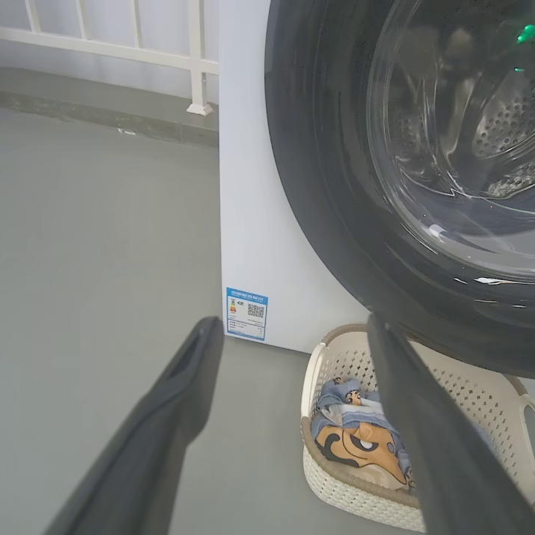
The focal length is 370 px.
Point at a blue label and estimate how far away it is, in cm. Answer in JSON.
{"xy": [246, 313], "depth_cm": 59.0}
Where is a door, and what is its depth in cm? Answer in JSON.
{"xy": [335, 222], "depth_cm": 42.8}
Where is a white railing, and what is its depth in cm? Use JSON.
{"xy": [53, 36], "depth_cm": 116.7}
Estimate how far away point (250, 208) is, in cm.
46.5
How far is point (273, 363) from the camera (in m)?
0.627
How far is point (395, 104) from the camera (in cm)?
38.3
